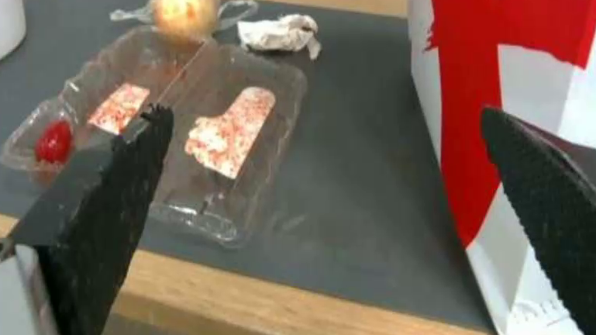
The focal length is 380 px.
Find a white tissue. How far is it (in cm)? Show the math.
Location: (292, 32)
Edges: (238, 25), (316, 39)
Apparent size = sqrt((316 - 238)^2 + (39 - 25)^2) = 79 px
True size: about 10.3 cm
Distance = focal length * true size / apparent size = 380 * 10.3 / 79 = 49.5 cm
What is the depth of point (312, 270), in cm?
25.8
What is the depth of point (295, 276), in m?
0.25
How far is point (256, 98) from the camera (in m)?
0.39
